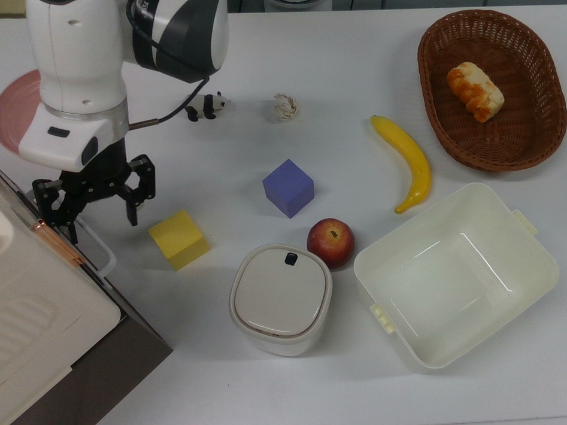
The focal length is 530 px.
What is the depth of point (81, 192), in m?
0.66
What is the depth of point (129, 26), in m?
0.57
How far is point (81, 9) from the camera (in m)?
0.49
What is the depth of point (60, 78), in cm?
52.9
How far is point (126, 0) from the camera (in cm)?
57.1
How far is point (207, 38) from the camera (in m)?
0.58
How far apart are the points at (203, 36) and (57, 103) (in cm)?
16.6
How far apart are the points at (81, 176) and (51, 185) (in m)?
0.05
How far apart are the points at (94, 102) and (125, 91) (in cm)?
4.4
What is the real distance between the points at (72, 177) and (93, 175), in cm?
2.7
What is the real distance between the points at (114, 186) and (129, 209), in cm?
7.9
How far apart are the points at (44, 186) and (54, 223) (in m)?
0.05
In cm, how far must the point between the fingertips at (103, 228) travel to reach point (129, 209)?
4.3
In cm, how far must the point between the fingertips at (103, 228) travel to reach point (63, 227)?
6.0
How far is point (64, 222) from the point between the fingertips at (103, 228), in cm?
6.7
